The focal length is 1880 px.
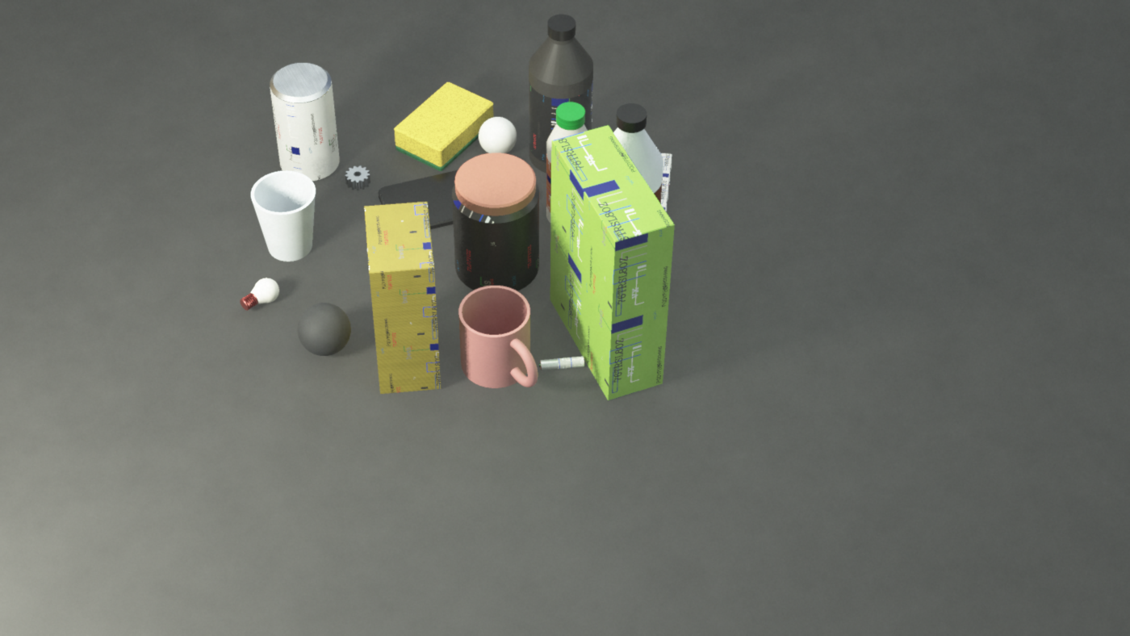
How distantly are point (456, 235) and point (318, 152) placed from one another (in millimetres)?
220

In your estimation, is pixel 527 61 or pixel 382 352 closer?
pixel 382 352

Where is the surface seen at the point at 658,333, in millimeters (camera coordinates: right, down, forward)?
(91, 15, 1830)

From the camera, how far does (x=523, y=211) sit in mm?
1895

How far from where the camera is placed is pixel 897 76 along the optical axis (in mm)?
2226

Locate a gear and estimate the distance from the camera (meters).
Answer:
(357, 177), 2.075 meters

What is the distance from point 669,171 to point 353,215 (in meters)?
0.350

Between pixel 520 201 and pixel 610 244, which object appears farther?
pixel 520 201

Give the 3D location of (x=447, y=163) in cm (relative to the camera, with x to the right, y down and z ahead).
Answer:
(-13.1, -17.3, 210.4)

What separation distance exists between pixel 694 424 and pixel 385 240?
35.5 cm

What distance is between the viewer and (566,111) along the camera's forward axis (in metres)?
1.950

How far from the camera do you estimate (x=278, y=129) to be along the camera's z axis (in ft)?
6.704

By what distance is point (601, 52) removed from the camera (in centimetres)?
225.1

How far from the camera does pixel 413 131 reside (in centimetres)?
209.8

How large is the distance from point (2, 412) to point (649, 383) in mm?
641

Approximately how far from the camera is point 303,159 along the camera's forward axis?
2.058 metres

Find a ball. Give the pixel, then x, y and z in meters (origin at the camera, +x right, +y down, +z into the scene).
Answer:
[497, 135], at (-0.075, -0.202, 2.090)

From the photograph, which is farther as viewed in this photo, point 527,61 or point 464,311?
point 527,61

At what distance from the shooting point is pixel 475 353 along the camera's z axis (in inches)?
72.99
